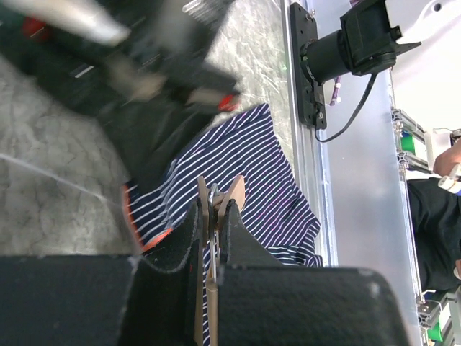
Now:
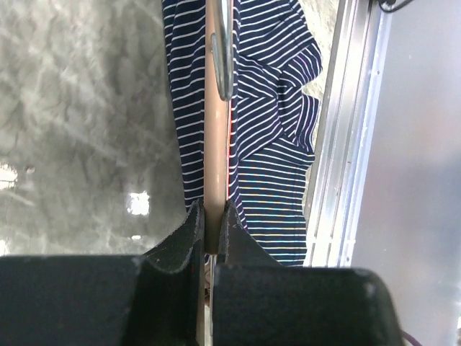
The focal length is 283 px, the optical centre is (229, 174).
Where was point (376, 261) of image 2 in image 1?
hidden
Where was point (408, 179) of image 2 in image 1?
[363, 250]
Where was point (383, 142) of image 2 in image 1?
[342, 232]
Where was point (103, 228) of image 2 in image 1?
out of view
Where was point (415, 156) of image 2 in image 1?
[364, 229]
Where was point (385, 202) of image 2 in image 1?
hidden
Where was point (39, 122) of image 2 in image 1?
out of view
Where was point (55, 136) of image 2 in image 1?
out of view
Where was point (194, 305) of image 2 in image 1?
on the gripper
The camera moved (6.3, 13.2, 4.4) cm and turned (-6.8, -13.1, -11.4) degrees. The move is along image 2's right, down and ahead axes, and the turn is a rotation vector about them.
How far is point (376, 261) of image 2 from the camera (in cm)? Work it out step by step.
Same point in image 1: hidden, so can't triangulate
Depth ≈ 39.7 cm
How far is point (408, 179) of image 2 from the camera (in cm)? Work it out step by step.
Same point in image 1: (363, 250)
Lens distortion: small
With the camera's turn undone = (363, 250) rotated by (6.8, 13.1, 11.4) degrees = (429, 257)
Disparity in y = 257 − 179 = 78 px
Pixels from centre = 257 − 174 = 83 px
Depth = (focal length × move down − pixels from centre × move ahead) / disparity = (283 × 13.2 − 83 × 4.4) / 78 = (3735.6 − 365.2) / 78 = 3370.4 / 78 = 43.2 cm
